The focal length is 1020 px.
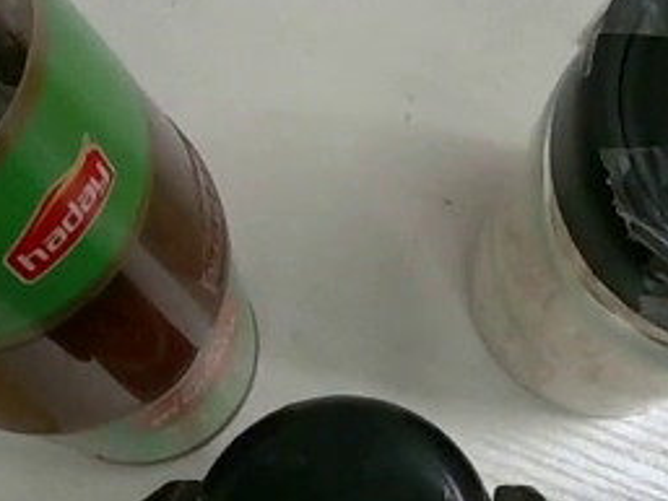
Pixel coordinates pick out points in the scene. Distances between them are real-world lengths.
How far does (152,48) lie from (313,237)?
0.062m

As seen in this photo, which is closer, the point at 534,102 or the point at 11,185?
the point at 11,185

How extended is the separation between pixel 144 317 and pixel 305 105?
0.443 feet

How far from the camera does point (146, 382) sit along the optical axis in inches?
5.73

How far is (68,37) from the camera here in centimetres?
9.8

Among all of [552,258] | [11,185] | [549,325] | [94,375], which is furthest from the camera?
[549,325]

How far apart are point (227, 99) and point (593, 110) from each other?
13.1cm

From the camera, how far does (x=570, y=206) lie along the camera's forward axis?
15.4 centimetres

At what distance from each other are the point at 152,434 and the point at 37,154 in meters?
0.098

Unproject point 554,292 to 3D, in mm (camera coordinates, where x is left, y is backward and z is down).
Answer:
(-39, -178, 7)

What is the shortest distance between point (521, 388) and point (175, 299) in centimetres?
12.4

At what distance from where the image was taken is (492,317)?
228 millimetres

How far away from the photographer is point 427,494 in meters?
0.133

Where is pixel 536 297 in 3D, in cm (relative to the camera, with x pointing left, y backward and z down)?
(-3.8, -19.0, 0.9)

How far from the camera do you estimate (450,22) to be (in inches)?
10.37

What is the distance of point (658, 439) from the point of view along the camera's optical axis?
0.236 metres

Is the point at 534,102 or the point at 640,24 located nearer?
the point at 640,24

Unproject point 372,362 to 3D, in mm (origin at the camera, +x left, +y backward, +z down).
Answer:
(-9, -240, 27)

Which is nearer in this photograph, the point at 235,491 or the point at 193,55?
the point at 235,491

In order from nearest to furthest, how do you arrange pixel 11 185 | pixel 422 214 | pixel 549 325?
1. pixel 11 185
2. pixel 549 325
3. pixel 422 214

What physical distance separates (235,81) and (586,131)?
0.428ft

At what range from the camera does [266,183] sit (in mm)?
251

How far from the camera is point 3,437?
233mm
